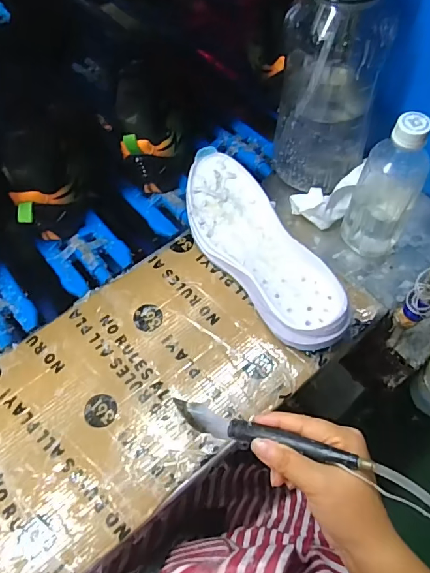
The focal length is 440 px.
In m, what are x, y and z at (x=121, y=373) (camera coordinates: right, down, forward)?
(-0.099, 0.093, 0.469)

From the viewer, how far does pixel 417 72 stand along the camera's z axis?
19.15 inches

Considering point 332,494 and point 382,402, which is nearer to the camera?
point 332,494

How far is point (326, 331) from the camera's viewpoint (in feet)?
1.402

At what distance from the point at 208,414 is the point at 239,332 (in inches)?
5.60

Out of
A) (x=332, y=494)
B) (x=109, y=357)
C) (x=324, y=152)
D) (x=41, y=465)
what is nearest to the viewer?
(x=332, y=494)

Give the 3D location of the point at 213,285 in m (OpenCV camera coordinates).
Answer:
(-0.001, -0.001, 0.516)

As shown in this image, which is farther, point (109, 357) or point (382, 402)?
point (382, 402)

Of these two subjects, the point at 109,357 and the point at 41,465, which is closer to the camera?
the point at 41,465

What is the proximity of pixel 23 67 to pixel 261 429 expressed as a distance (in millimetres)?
990

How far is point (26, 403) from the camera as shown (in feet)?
1.509

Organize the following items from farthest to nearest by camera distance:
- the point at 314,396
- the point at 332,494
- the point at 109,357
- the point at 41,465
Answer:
1. the point at 314,396
2. the point at 109,357
3. the point at 41,465
4. the point at 332,494

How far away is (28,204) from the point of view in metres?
0.519

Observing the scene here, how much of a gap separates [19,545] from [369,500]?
1.024 ft

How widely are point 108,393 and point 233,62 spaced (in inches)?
27.92

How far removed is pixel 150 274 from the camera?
0.528m

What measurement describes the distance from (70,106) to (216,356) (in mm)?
841

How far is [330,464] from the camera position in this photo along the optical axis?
0.316m

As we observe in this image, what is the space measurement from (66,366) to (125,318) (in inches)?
3.21

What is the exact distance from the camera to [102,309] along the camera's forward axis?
51.0 centimetres

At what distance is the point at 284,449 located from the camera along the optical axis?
1.062 ft

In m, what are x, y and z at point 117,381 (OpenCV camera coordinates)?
(-0.103, 0.101, 0.465)

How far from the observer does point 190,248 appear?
0.545 m
